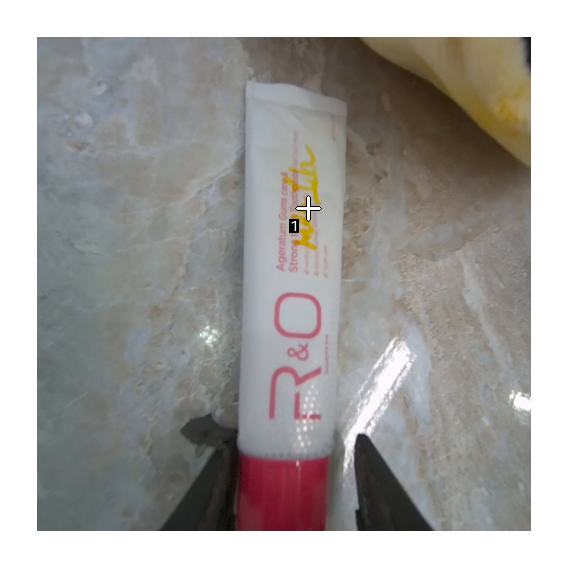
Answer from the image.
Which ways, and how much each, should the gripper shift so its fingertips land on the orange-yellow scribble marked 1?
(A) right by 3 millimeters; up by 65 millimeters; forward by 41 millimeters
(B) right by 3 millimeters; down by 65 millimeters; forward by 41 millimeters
(A)
